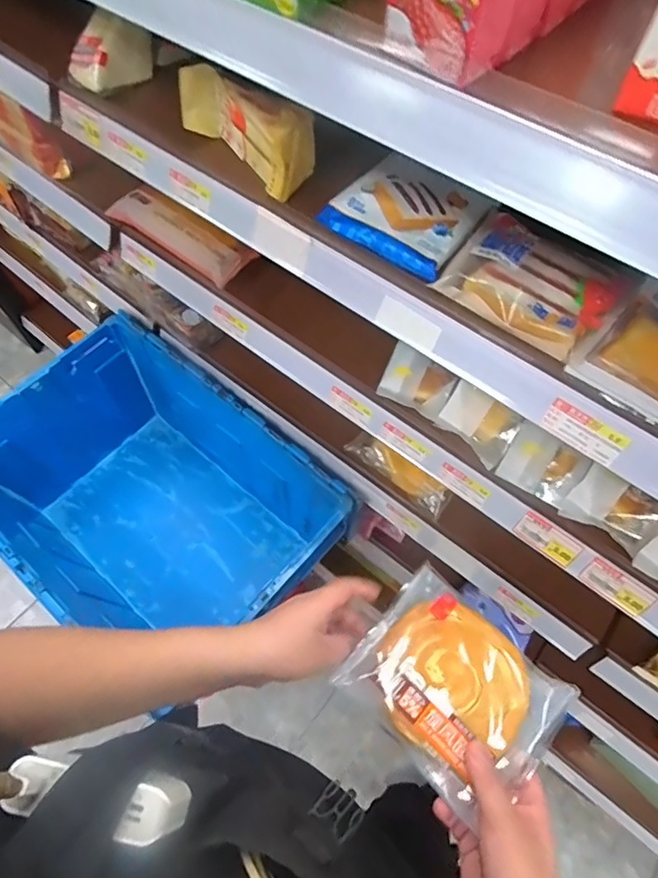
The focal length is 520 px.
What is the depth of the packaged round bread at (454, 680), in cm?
49.3
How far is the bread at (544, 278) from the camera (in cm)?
44.2
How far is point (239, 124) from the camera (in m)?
0.496
